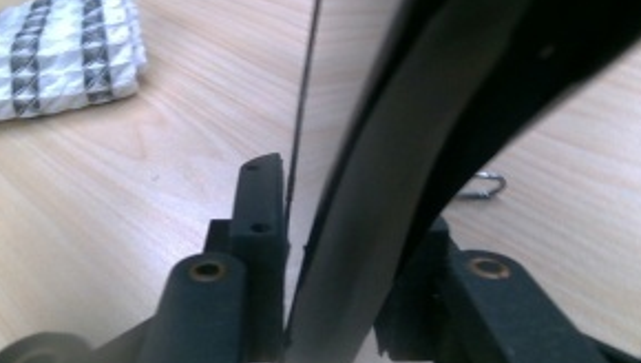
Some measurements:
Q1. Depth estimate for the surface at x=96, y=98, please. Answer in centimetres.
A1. 23.2 cm

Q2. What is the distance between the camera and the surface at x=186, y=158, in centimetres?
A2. 21.7 cm

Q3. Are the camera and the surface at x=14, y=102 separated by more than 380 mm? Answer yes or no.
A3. no

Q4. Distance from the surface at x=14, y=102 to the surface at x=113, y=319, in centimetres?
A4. 12.7 cm

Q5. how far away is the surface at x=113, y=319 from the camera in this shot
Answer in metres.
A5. 0.170 m

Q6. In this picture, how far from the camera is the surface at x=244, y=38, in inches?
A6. 10.7 in

